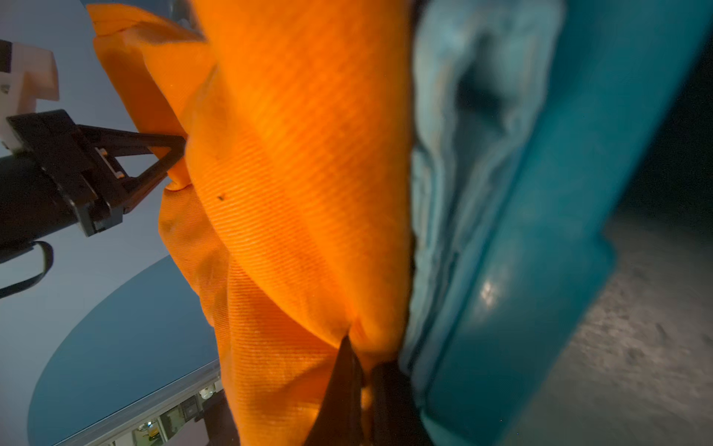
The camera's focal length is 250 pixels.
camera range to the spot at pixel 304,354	10.7 cm.
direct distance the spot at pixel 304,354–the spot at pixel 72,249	47.6 cm.
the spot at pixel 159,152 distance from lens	24.4 cm.
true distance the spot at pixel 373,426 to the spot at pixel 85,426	74.5 cm.
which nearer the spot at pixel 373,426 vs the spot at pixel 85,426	The spot at pixel 373,426.
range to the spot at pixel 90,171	17.1 cm.
